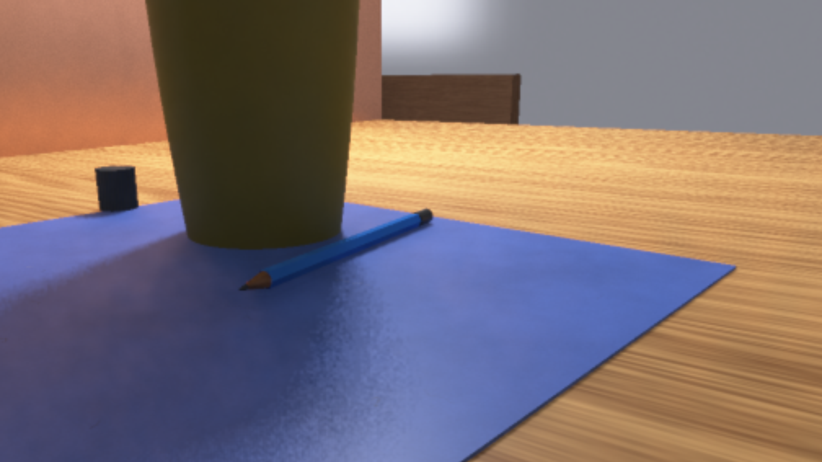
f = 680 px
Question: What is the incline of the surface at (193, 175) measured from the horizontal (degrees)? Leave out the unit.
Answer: 83

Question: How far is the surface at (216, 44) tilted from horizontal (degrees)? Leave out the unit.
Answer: 86

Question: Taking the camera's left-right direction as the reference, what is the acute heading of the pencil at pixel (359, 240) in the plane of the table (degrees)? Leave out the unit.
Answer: 63

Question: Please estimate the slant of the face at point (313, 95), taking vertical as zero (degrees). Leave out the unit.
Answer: 5

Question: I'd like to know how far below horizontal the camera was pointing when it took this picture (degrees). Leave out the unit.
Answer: 13

